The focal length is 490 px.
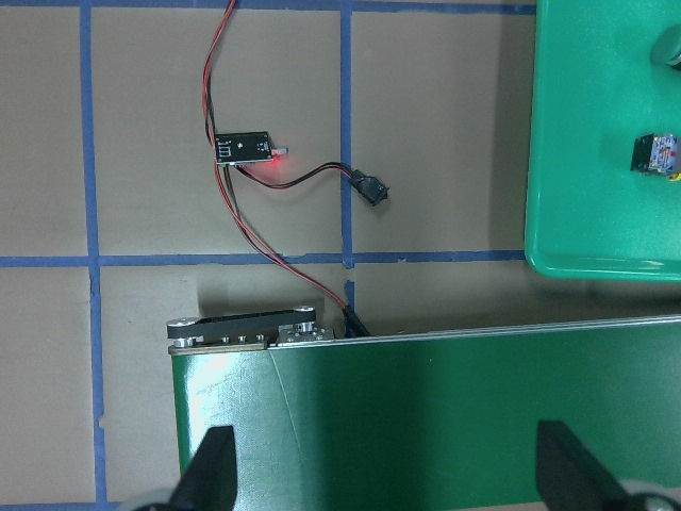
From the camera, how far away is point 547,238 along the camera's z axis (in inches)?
19.17

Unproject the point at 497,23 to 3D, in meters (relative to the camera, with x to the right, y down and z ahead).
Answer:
(0.148, -0.225, 0.479)

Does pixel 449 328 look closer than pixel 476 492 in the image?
No

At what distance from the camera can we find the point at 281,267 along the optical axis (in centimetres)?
47.8

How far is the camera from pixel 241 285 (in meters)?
0.48

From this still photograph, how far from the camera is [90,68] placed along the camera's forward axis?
1.505 ft

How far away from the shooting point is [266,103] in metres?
0.47

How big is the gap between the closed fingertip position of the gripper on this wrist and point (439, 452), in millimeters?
284

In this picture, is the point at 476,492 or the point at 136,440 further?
the point at 136,440

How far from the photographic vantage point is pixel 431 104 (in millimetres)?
479

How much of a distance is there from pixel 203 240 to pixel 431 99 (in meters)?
0.26

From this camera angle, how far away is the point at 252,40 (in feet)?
1.53

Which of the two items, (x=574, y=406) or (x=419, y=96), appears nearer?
(x=574, y=406)

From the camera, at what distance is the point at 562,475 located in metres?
0.13

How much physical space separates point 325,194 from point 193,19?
0.671ft

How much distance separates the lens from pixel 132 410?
0.48 m

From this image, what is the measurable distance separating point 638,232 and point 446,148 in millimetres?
213

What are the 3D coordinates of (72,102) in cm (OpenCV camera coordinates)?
(-25.5, -14.2, 45.9)

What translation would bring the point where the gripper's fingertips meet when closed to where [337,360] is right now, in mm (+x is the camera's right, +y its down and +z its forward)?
(-18, 29, 246)

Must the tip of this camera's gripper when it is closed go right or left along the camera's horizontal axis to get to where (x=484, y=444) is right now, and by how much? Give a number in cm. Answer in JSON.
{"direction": "right", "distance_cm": 10.6}

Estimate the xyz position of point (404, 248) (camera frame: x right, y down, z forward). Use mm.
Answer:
(59, -6, 484)

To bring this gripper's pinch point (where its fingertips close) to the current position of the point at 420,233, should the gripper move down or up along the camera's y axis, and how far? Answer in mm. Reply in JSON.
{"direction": "up", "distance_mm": 79}

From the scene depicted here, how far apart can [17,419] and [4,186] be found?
0.731 feet

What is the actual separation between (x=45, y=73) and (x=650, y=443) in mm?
641

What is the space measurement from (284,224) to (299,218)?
1.5 centimetres
